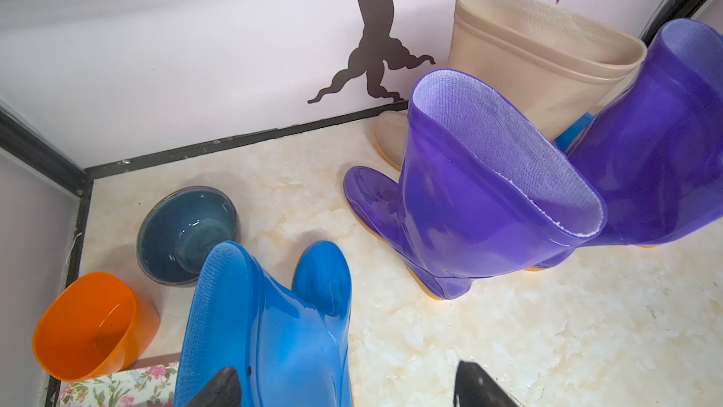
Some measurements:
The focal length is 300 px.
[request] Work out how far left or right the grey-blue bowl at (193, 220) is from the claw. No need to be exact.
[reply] left 24 centimetres
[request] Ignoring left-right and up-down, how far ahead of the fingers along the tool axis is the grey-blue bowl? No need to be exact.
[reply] 35 centimetres
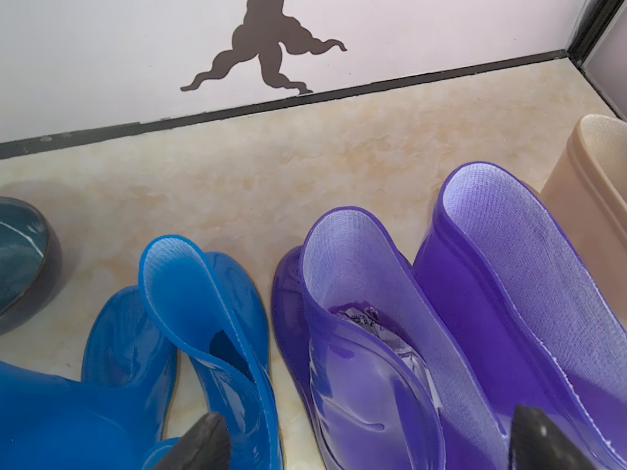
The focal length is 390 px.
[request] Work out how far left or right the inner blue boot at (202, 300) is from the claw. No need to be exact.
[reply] left 8 centimetres
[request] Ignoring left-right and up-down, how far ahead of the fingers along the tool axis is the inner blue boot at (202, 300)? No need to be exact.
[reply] 9 centimetres
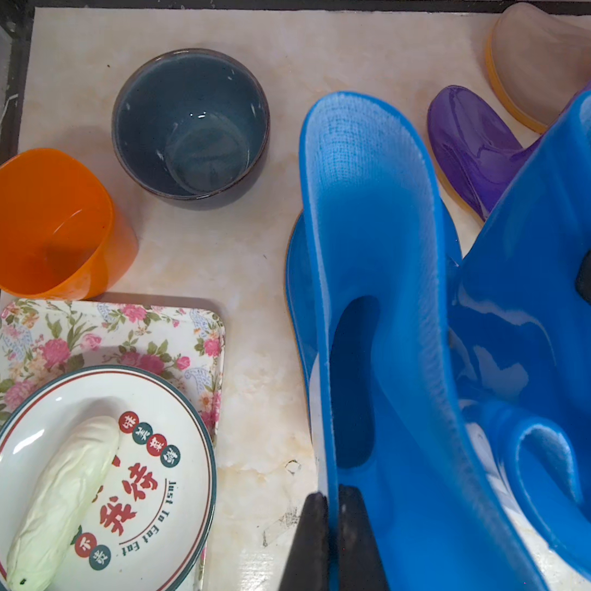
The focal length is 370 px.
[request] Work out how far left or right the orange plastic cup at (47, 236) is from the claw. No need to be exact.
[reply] left 28 centimetres
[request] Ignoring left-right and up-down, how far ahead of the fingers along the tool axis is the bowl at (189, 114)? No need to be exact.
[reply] 35 centimetres
